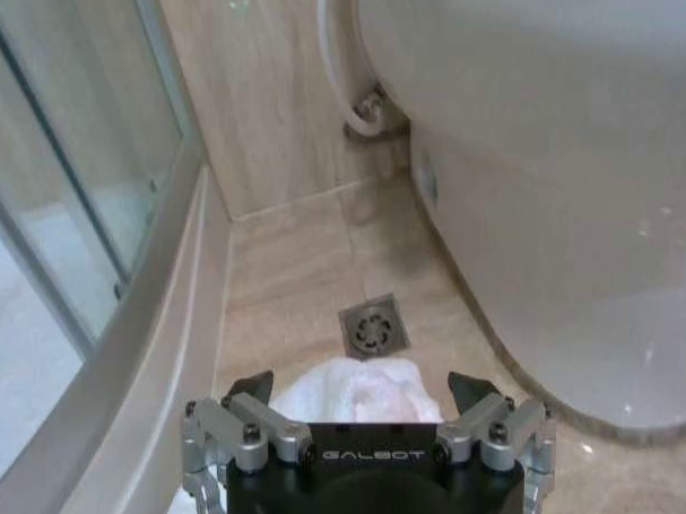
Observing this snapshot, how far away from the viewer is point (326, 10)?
1.661 ft

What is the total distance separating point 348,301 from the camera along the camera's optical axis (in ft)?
1.943

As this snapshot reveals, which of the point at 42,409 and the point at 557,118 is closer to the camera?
the point at 557,118

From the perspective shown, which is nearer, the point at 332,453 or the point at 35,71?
the point at 332,453

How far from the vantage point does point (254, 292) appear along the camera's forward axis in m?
0.644

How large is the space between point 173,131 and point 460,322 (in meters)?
0.585

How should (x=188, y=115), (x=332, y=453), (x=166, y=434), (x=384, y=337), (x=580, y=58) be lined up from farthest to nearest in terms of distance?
(x=188, y=115)
(x=384, y=337)
(x=166, y=434)
(x=580, y=58)
(x=332, y=453)

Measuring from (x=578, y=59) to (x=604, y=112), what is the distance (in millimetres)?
31

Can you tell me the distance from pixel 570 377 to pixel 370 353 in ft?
0.802

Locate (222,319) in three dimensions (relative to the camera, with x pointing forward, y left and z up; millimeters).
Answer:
(624, 206, -80)

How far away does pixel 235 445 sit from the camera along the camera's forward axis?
0.126 m

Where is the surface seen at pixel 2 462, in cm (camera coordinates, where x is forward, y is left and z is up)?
(32.2, 30.2, -13.7)

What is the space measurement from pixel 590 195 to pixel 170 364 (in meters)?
0.498

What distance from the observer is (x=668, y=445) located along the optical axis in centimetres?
36.9

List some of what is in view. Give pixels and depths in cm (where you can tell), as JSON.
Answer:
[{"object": "floor drain", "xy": [373, 325], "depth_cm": 55.6}, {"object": "towel", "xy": [359, 400]}]

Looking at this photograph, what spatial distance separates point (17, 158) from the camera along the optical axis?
353mm

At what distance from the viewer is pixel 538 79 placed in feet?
0.826

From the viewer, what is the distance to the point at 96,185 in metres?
0.438
